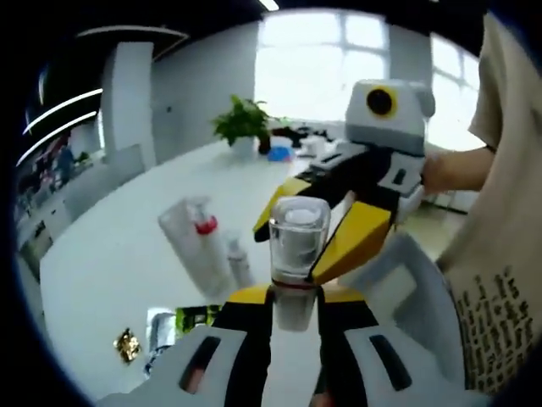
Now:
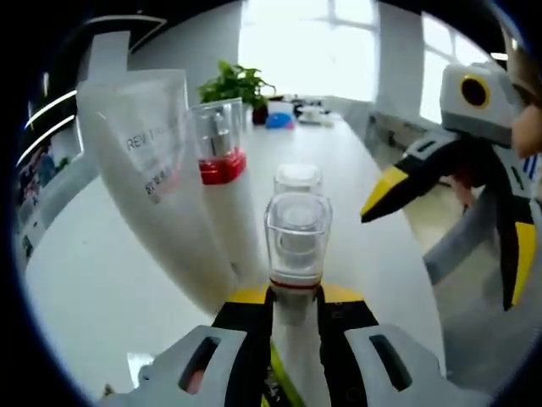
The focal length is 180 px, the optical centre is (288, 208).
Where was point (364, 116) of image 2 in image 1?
hidden
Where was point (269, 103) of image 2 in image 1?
[271, 137]
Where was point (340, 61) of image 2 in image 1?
[349, 86]
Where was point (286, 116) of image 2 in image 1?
[286, 150]
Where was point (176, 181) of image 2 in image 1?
[188, 236]
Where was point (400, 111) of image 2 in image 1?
hidden
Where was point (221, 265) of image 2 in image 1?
[204, 265]
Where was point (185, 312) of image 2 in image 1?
[186, 288]
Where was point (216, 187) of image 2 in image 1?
[203, 235]
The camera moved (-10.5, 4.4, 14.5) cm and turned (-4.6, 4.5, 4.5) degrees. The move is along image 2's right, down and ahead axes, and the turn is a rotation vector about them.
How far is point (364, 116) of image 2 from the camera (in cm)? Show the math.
In image 1: hidden, so can't triangulate
Estimated depth ≈ 176.4 cm
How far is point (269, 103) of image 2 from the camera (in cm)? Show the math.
In image 1: (271, 137)
Lens distortion: too large to triangulate
Estimated depth ≈ 73.4 cm
